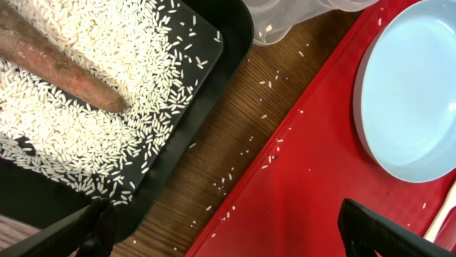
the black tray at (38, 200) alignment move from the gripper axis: Left by 0.13 metres / down by 0.04 metres
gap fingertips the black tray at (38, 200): 0.14 metres
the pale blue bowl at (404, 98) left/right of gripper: Right
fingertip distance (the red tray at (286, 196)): 0.15 metres
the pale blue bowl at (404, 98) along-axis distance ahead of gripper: 0.17 metres
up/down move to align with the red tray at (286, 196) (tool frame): Down by 0.09 metres
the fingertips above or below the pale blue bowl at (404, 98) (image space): Below
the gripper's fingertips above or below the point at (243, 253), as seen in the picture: Above
